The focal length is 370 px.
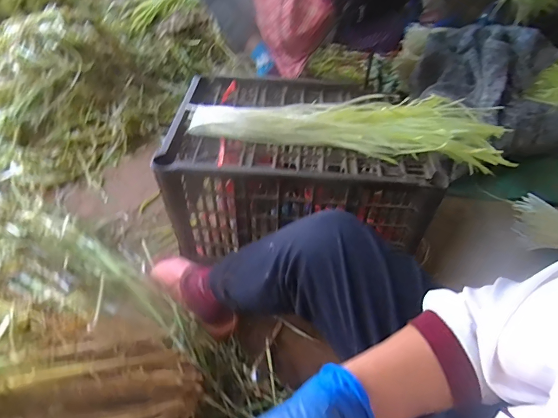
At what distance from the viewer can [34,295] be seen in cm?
57.3

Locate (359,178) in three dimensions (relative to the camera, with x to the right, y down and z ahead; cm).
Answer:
(13.3, -4.9, 60.6)

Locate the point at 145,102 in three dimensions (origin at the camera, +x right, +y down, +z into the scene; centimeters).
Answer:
(-43.3, -34.5, 119.9)

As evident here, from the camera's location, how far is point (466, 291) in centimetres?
35.6

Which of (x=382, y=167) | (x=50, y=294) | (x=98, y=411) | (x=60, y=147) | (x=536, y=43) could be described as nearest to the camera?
(x=98, y=411)

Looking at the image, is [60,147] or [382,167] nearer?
[382,167]

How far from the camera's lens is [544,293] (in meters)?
0.275

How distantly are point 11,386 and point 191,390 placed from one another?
0.681 ft

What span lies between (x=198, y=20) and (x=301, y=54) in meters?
0.590

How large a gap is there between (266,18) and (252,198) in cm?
62.7

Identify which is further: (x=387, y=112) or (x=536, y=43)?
(x=536, y=43)

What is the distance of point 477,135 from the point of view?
2.191 feet

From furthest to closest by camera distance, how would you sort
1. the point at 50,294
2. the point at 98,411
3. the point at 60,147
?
the point at 60,147 → the point at 50,294 → the point at 98,411

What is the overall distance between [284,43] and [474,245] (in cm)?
72.5

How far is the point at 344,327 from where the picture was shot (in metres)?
0.441

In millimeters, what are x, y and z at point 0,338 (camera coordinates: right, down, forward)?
(-354, 164, 471)

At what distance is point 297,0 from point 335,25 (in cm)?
16.5

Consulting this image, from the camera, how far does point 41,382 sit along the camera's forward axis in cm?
43.1

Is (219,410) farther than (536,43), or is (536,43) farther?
(536,43)

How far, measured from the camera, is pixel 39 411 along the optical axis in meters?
0.420

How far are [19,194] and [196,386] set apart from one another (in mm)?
750

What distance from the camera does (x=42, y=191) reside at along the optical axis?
3.066 feet

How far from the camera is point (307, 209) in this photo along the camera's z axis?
2.170ft
